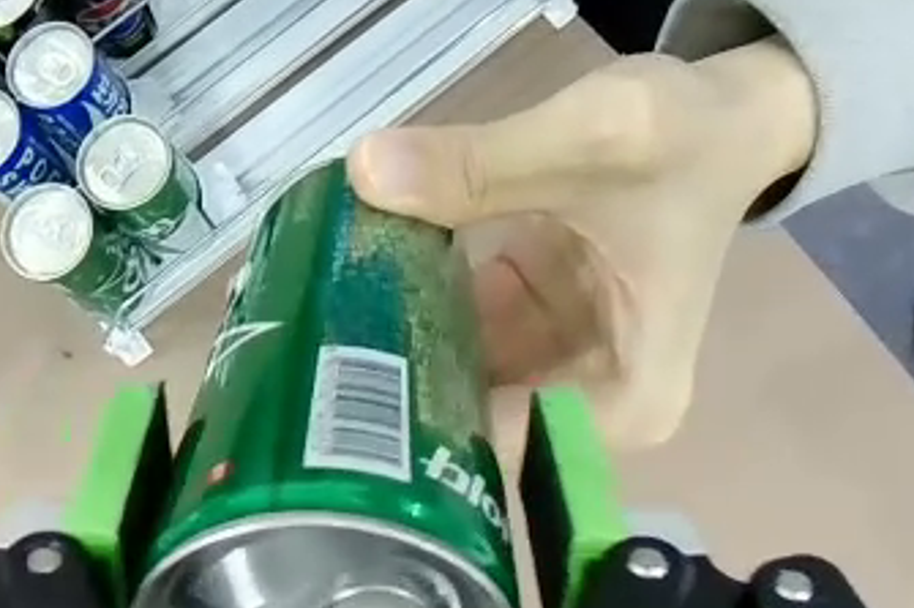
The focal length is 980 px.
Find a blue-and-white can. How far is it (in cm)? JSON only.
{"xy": [55, 74], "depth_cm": 52.4}
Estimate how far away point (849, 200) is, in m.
1.485
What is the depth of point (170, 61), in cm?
66.9
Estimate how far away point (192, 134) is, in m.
0.651
